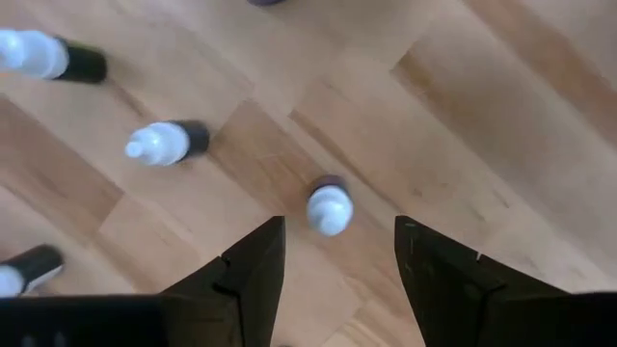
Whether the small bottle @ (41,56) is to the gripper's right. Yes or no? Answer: no
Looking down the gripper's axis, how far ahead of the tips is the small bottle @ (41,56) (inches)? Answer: about 1.3 inches
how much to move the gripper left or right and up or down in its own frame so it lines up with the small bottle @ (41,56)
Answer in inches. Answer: left 4.6 inches, up 2.2 inches
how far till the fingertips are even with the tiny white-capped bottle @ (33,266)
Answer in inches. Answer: about 1.5 inches
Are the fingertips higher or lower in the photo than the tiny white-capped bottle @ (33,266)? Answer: higher
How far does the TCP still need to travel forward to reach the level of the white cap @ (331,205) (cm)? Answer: about 0.9 centimeters
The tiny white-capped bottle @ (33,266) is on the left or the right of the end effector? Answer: left
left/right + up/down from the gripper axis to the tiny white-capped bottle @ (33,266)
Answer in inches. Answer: left 6.1 inches, down 1.8 inches
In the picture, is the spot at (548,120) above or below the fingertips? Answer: above
